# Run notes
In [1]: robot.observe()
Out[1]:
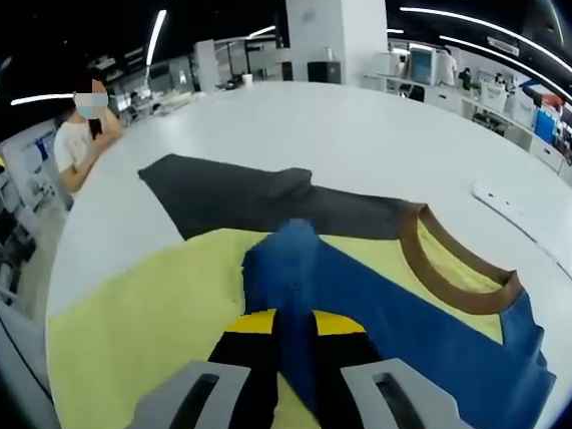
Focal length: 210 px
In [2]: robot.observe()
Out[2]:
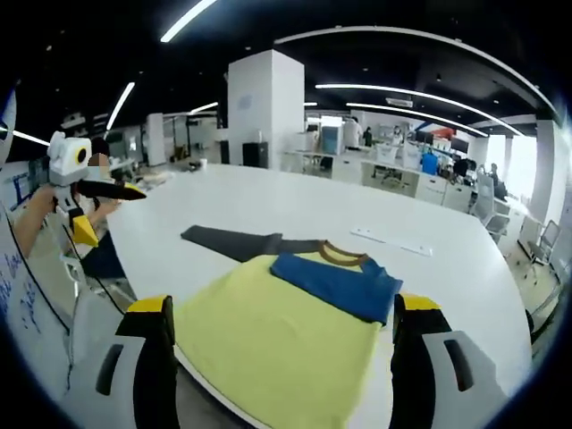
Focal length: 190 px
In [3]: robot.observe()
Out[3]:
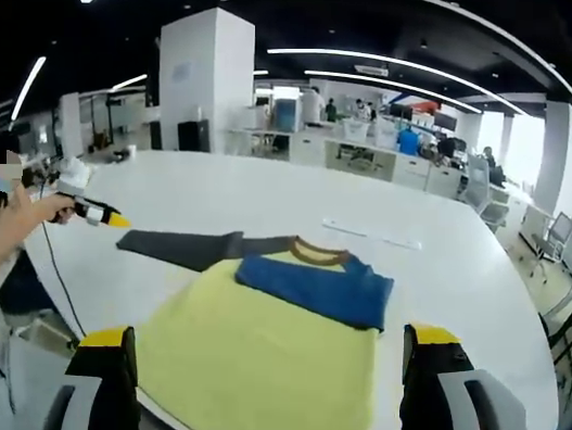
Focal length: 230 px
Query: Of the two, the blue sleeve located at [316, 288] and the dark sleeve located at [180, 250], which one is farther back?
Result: dark sleeve
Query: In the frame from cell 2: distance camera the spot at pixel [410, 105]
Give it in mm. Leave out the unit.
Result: 4237
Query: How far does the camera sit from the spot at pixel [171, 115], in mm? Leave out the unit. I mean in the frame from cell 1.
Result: 838
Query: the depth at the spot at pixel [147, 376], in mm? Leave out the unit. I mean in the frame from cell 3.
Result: 213
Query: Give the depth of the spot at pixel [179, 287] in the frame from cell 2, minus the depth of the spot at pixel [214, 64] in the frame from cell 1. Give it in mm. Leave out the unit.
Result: -4700
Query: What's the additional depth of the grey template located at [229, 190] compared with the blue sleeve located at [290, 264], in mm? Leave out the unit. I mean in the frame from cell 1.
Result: 103
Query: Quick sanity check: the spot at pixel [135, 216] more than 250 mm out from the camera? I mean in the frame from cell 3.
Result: Yes.
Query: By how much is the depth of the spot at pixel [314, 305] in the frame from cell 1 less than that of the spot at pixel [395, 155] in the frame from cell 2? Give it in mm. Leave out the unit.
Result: 1878
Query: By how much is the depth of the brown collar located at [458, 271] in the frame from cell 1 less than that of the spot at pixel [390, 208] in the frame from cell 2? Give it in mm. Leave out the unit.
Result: 648
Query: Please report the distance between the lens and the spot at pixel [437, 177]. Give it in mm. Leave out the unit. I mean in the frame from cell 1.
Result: 237
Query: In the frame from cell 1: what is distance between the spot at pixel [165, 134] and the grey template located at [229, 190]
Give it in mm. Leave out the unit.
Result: 487
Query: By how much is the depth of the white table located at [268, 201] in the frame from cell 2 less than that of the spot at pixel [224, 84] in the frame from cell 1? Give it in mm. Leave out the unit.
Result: 384
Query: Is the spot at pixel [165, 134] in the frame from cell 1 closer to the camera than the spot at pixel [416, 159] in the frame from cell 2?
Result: Yes.
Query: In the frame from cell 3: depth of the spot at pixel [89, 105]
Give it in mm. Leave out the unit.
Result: 3978
